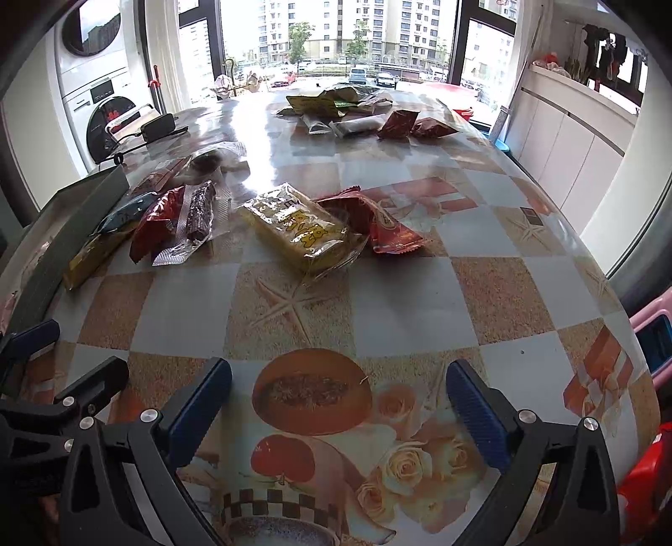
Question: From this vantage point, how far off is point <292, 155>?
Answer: 9.6 inches

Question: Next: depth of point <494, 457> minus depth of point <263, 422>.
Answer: -1.6 inches

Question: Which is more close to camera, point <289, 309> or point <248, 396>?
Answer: point <248, 396>

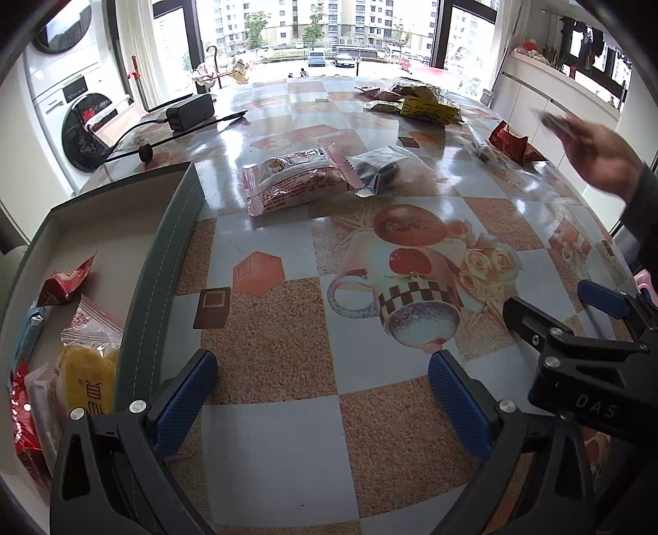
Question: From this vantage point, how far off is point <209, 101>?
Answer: 11.2 inches

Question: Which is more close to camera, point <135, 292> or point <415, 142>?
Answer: point <135, 292>

